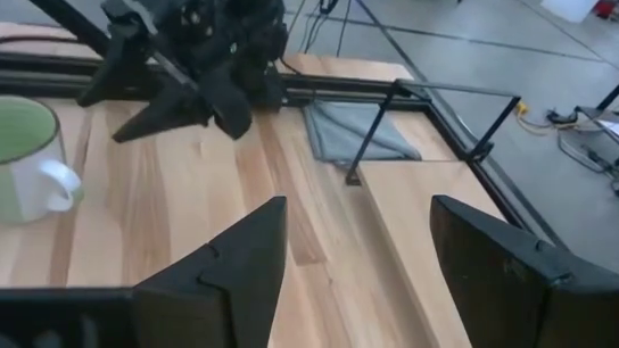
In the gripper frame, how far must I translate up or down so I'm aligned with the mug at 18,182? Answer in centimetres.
In the gripper's own frame, the vertical correction needed to align with the mug at 18,182 is 8.3 centimetres down.
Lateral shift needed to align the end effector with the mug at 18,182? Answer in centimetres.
My estimate is 27.1 centimetres to the left.
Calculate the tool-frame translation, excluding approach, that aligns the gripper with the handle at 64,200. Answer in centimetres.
Go 25.6 centimetres to the left and 11.4 centimetres down.
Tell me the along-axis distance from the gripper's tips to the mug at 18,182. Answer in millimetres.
183 millimetres along the approach axis.
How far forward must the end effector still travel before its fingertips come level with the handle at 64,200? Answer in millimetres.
Still 207 millimetres.
